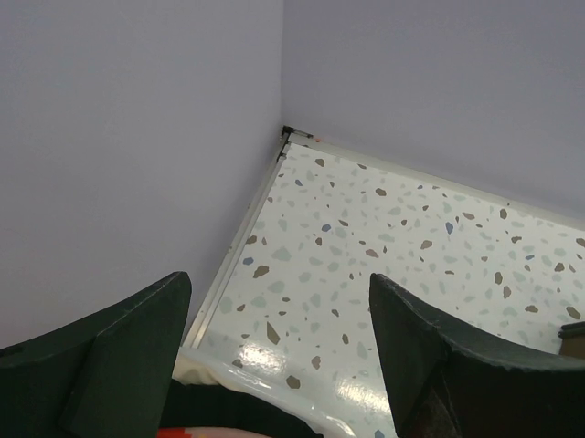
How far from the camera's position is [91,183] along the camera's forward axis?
241 millimetres

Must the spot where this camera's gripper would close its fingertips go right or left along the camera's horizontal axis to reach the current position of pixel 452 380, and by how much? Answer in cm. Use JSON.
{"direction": "right", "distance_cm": 3.9}

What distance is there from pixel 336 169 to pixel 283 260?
0.192m

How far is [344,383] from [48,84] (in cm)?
43.6

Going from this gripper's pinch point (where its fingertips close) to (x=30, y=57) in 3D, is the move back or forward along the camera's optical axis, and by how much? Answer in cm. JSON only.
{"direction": "forward", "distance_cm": 2.2}

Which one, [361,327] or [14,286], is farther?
[361,327]

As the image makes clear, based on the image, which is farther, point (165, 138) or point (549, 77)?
point (549, 77)

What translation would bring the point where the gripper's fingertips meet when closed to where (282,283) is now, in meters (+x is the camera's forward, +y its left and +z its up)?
(0.369, 0.014, -0.065)

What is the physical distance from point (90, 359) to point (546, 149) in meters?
0.620

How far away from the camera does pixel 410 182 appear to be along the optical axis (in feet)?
2.015

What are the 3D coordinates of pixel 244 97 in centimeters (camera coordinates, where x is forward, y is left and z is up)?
(45.5, 6.9, 16.0)

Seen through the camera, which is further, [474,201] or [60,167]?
[474,201]

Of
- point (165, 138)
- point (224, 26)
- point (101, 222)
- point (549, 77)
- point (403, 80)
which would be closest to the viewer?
point (101, 222)

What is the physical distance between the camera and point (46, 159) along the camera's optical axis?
0.652 ft

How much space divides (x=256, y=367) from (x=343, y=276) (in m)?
0.174

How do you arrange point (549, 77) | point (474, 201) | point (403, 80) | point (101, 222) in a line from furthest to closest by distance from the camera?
point (474, 201)
point (403, 80)
point (549, 77)
point (101, 222)

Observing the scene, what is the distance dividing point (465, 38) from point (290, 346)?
1.469 ft

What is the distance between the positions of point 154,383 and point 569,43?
0.513 meters

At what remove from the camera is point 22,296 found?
215mm

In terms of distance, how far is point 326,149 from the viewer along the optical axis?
0.643 m

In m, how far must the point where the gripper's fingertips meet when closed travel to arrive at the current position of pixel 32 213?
0.157

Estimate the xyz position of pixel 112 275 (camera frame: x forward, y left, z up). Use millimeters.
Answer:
(303, 159, -46)

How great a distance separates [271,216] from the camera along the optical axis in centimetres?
56.8

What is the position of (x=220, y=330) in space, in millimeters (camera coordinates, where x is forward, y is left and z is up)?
(483, 105, -148)

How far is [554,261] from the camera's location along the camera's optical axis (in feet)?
1.820

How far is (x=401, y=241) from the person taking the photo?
0.559 meters

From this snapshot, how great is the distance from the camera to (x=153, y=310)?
0.108 metres
